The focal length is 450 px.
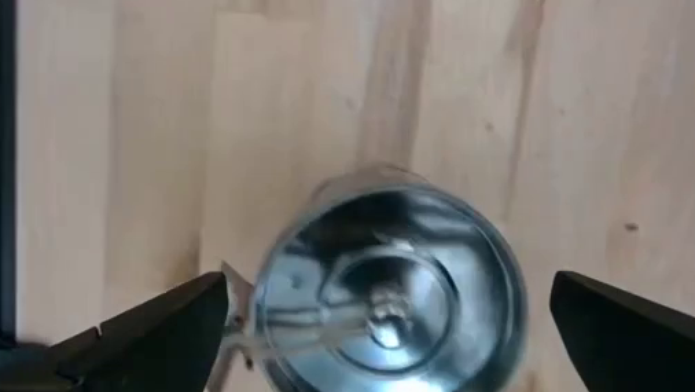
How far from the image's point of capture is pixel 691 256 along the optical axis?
0.205 meters

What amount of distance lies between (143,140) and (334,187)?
0.093m

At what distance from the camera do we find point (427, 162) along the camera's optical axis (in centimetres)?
20.4

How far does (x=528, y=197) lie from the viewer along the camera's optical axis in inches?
8.06

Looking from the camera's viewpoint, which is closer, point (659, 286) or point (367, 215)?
point (367, 215)

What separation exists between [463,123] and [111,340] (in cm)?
17.0

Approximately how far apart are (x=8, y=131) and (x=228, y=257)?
0.120 meters

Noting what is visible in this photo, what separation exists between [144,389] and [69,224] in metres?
0.178

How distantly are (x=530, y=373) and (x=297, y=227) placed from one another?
0.163 m

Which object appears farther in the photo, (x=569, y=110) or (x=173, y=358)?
(x=569, y=110)

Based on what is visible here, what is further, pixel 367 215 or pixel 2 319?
pixel 2 319

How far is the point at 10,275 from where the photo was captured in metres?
0.220

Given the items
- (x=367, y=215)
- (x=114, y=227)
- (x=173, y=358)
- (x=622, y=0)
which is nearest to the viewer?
(x=173, y=358)

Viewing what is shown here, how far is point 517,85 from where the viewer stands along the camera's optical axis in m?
0.199

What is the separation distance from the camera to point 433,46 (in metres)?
0.198

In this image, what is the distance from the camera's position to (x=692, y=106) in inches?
7.75

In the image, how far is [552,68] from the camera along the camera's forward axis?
7.76 inches

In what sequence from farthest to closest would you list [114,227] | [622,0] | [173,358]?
[114,227] > [622,0] > [173,358]

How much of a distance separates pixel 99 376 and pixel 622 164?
21.6 cm

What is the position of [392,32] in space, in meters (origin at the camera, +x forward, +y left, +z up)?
(0.198, -0.020, 0.072)

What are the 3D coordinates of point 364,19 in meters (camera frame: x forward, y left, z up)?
(0.198, -0.008, 0.077)

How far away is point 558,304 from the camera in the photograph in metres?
0.105

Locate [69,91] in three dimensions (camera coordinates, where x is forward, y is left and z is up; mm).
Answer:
(207, 129, 48)
